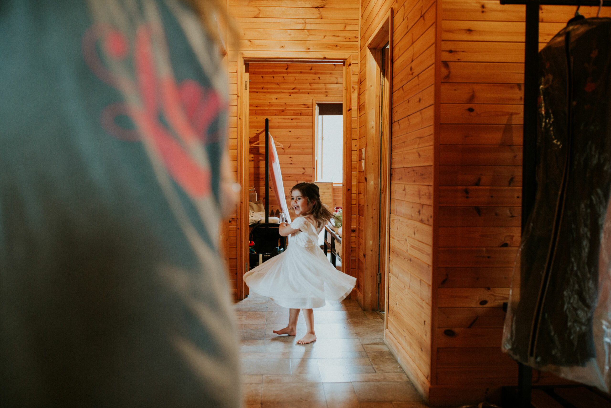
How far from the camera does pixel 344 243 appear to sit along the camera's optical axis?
3.63 meters

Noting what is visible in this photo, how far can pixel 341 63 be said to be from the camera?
3.65m

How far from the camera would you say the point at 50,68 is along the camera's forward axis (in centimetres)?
46

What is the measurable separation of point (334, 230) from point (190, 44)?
4.37 meters

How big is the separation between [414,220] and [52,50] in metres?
1.83

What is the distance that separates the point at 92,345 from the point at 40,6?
408mm

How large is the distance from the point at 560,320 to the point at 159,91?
1347mm

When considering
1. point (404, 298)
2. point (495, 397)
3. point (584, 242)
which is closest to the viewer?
point (584, 242)

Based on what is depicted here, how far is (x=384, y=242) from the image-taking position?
3191 millimetres

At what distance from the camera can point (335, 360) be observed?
92.1 inches

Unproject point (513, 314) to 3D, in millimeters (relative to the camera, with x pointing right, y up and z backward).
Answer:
(731, -389, -1361)

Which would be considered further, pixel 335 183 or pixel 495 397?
pixel 335 183

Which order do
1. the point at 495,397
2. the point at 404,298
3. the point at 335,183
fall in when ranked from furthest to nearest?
the point at 335,183, the point at 404,298, the point at 495,397

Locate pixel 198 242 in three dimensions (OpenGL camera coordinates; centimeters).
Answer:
(-13, -5, -47)

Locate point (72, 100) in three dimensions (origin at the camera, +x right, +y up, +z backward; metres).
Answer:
(-0.28, 0.12, -0.46)

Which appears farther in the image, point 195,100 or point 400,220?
point 400,220

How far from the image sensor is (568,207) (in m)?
1.23

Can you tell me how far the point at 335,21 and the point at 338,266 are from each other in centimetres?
290

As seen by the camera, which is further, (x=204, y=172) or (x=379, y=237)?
(x=379, y=237)

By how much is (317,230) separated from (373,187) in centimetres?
66

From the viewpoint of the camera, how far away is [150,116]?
0.47 meters

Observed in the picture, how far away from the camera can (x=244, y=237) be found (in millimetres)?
3559

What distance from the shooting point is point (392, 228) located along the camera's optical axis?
2436 millimetres
